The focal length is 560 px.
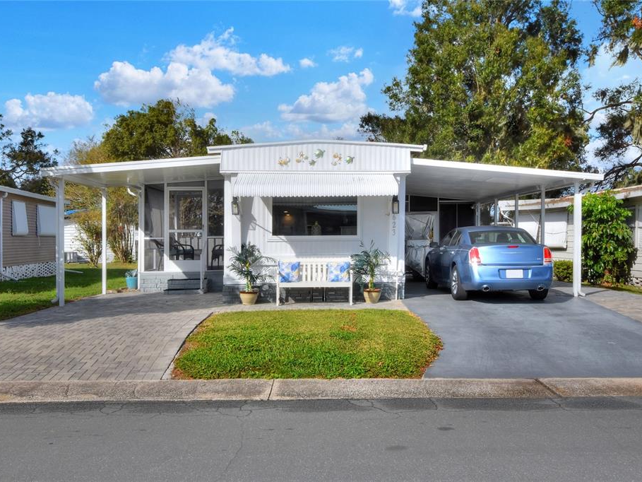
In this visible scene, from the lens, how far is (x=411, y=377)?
6274 millimetres

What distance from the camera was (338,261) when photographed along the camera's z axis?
1117 centimetres

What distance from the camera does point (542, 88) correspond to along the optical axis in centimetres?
2279

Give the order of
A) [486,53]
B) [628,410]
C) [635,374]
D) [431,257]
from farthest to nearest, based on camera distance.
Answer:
[486,53] > [431,257] > [635,374] > [628,410]

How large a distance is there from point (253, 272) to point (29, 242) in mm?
11872

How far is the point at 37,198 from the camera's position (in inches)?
781

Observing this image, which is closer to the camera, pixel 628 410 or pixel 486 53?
pixel 628 410

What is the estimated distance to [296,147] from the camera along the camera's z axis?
451 inches

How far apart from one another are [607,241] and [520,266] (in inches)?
218

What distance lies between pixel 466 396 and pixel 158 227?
10221 mm

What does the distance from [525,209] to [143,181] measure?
1309 cm

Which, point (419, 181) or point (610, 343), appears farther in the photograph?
point (419, 181)

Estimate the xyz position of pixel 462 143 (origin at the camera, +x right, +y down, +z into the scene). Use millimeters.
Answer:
(6045, -4166, 23949)

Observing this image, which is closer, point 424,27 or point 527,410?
point 527,410

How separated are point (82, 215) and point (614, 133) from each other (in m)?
24.4

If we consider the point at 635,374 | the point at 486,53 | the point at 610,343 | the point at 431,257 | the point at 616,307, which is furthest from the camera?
the point at 486,53

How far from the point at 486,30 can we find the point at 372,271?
16715 millimetres

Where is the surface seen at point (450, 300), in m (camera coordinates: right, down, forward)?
(2.62, 1.20, 11.33)

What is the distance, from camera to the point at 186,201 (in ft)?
46.2

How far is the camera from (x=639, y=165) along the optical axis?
23716 mm

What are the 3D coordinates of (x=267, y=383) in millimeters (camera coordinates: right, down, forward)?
(-580, 1537, 6064)

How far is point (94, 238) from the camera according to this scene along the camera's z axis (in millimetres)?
27576

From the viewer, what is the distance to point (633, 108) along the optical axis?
2135 cm
